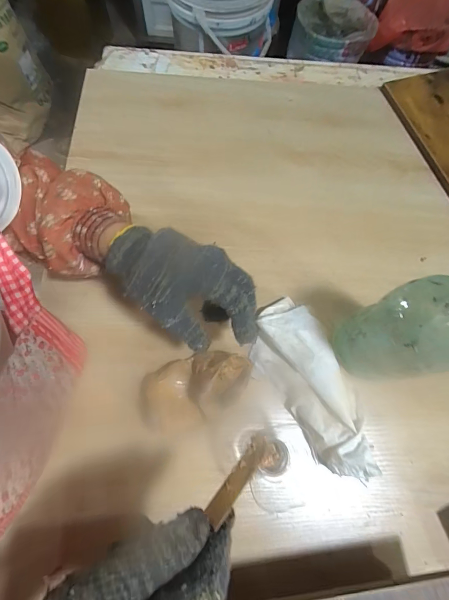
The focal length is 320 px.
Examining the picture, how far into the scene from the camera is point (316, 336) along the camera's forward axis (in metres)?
0.343

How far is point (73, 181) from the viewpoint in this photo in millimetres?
291

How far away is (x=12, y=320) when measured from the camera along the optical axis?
0.699 ft

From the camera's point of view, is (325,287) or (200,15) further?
(200,15)

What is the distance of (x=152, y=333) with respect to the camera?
1.204ft

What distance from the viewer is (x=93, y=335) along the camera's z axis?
361 millimetres

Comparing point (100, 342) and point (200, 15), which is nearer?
point (100, 342)

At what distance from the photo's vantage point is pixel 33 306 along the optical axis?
22.4 cm

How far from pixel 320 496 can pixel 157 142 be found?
0.471 metres

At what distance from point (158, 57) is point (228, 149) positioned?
20.1cm

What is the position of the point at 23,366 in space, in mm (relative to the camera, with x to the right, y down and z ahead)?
(-136, 45, 222)

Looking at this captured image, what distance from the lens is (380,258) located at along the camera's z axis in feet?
1.340

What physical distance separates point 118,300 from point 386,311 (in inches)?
11.10

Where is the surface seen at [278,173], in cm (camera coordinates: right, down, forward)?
(7.6, -17.7, 43.8)

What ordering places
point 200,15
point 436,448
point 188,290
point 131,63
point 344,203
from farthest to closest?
1. point 200,15
2. point 131,63
3. point 344,203
4. point 436,448
5. point 188,290

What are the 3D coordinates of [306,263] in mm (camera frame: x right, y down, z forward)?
(104, -48, 404)

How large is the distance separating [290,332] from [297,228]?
0.150 metres

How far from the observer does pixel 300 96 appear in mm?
476

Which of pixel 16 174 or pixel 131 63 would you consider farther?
pixel 131 63

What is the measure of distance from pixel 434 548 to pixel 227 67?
66.1 cm

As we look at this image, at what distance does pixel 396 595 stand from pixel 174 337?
287 mm

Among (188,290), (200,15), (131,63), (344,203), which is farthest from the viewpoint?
(200,15)

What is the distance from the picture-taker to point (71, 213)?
0.916ft
